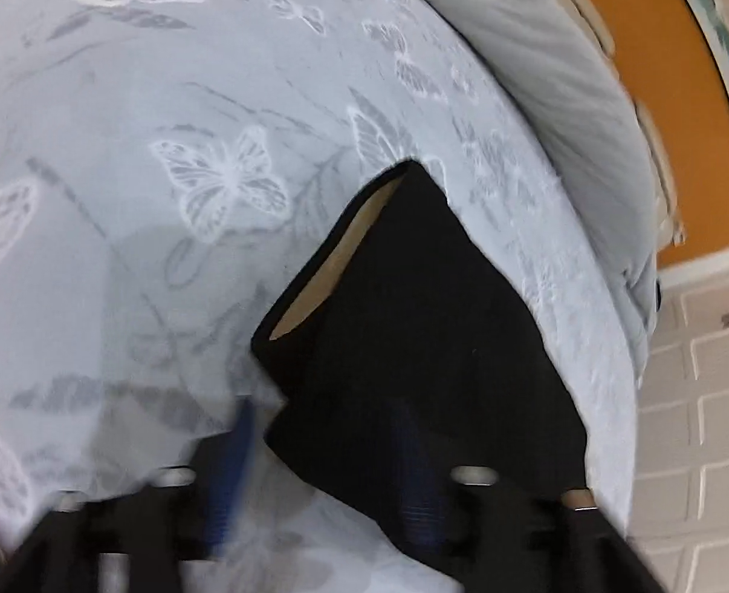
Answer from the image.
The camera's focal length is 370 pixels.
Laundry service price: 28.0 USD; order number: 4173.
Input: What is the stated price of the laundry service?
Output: The stated price of the laundry service is 28.0 USD.
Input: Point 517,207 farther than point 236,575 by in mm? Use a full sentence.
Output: With point 236,575 set to zero depth, point 517,207 sits at 349 mm.
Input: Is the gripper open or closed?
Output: It is open.
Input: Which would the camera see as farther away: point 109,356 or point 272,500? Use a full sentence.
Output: Depth comparison of point 109,356 and point 272,500: the farther is point 272,500.
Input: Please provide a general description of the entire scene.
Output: A dark, folded piece of fabric with a lighter inner side lies on a pale, printed cloth surface. Grey padded fabric runs along the far edge, with an orange-brown area and a pale panelled surface beyond it. Blurred dark gripper parts are visible along the bottom of the view.
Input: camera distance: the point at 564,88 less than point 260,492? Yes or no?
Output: no
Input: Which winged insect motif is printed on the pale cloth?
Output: Butterflies
